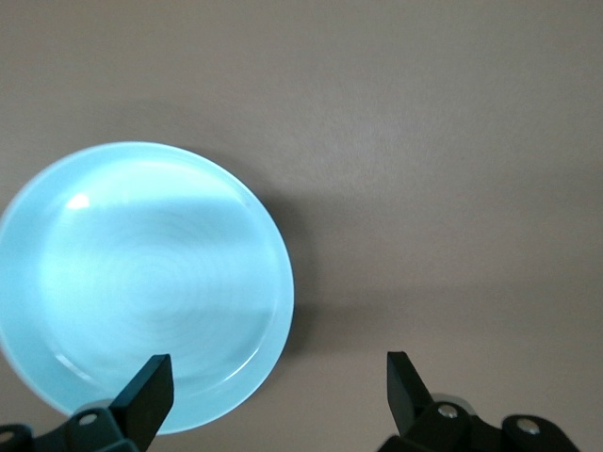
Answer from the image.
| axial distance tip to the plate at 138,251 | 80 mm |
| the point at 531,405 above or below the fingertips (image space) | Below |
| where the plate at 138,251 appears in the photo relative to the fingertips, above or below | Above |
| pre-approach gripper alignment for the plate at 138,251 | Left by 97 mm, up by 35 mm |
